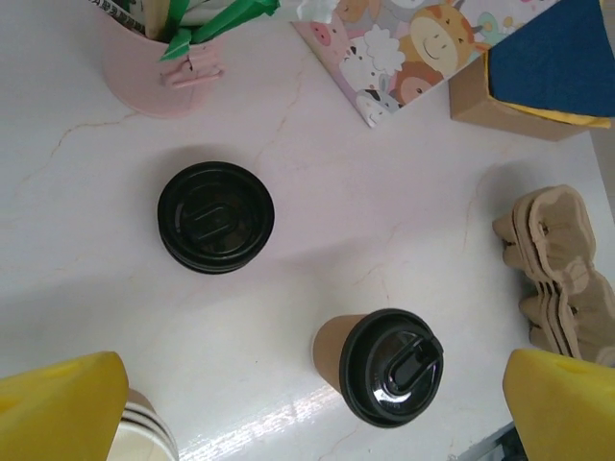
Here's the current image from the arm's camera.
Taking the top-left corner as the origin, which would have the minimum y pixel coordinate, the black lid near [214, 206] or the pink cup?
the pink cup
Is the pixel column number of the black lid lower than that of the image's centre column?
yes
